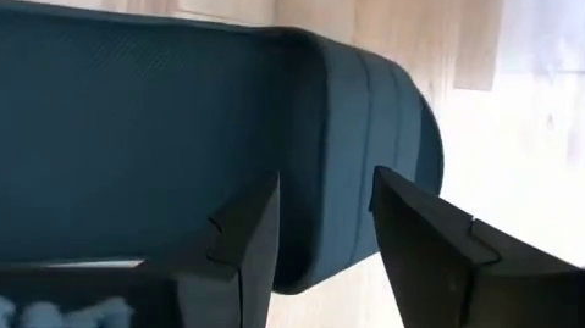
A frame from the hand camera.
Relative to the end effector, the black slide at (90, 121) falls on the left.
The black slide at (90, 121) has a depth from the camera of 12cm.
